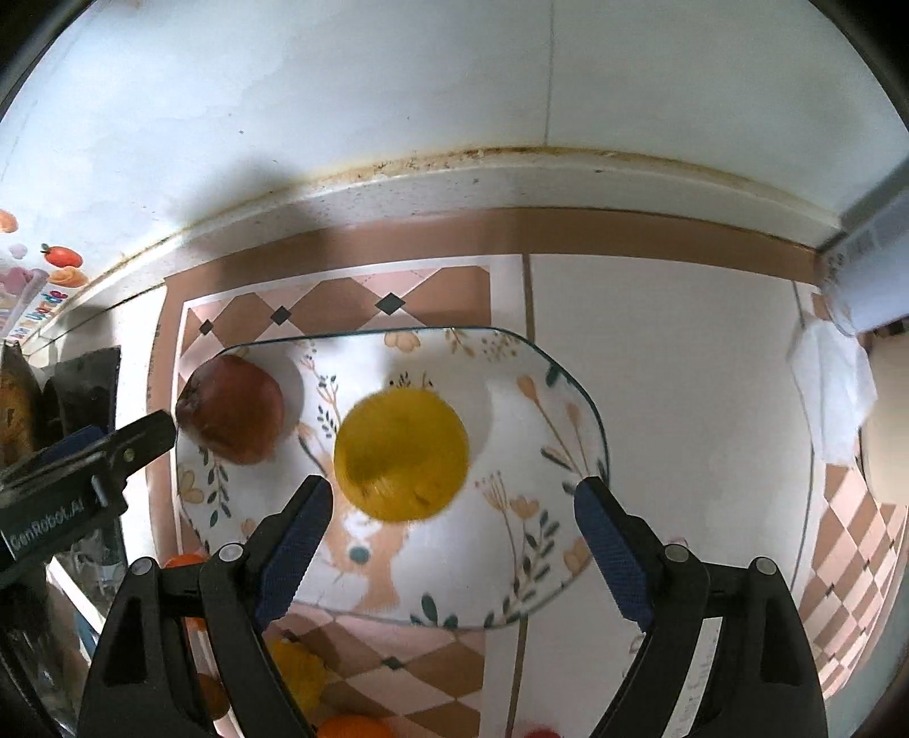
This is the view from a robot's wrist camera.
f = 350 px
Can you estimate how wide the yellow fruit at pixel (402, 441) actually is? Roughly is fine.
The span of the yellow fruit at pixel (402, 441) from edge to edge is 6 centimeters.

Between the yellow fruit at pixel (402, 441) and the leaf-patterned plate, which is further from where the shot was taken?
Of the leaf-patterned plate and the yellow fruit at pixel (402, 441), the more distant from the viewpoint is the leaf-patterned plate.

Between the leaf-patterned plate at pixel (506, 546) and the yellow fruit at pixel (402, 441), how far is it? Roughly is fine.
The yellow fruit at pixel (402, 441) and the leaf-patterned plate at pixel (506, 546) are 9 centimeters apart.

